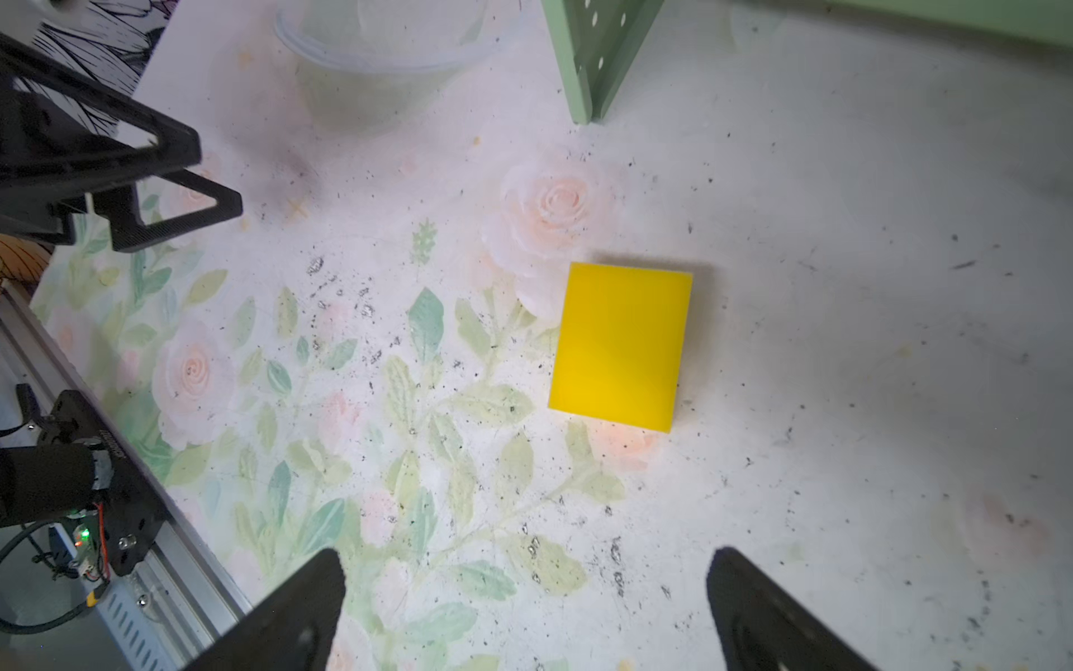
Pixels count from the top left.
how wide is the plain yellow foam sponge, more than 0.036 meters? yep
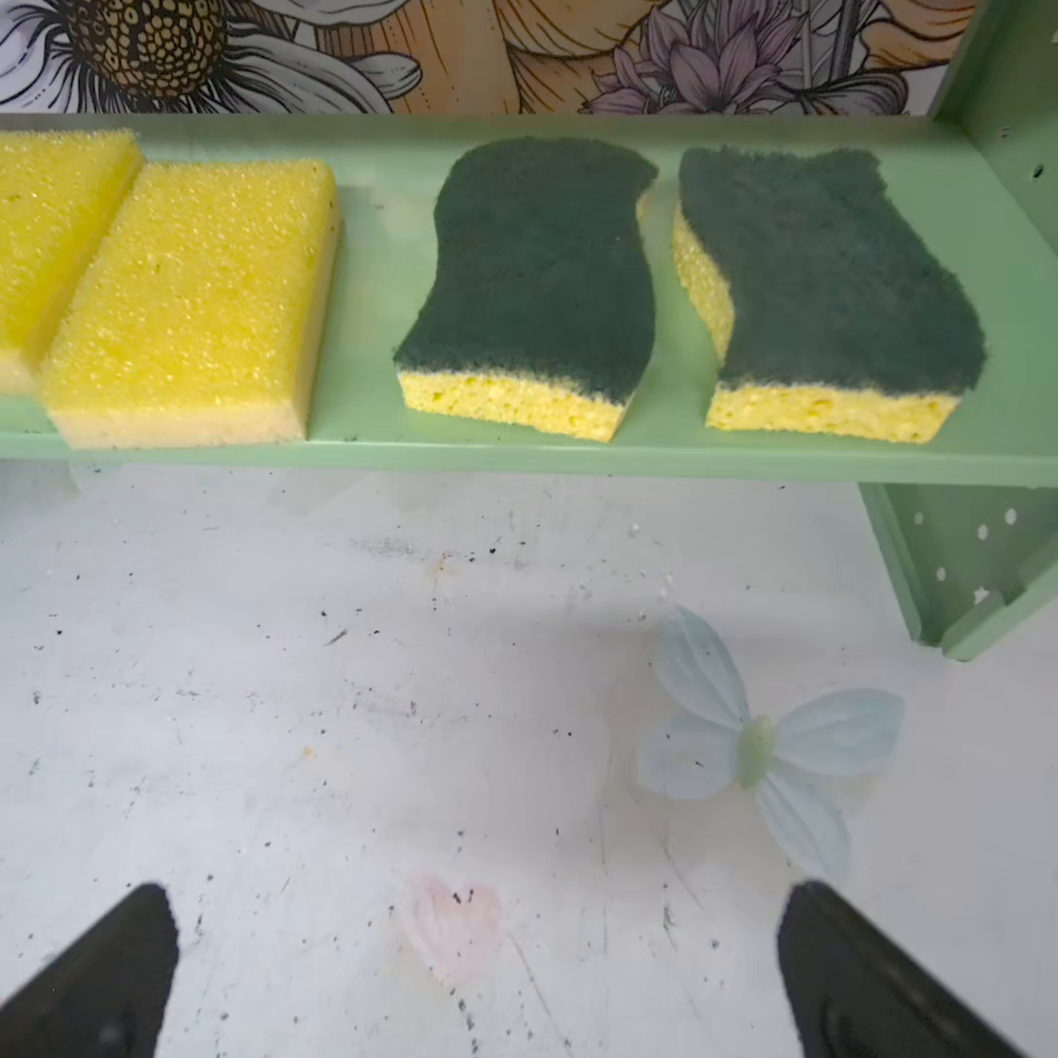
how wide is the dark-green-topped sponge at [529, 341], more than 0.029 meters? yep
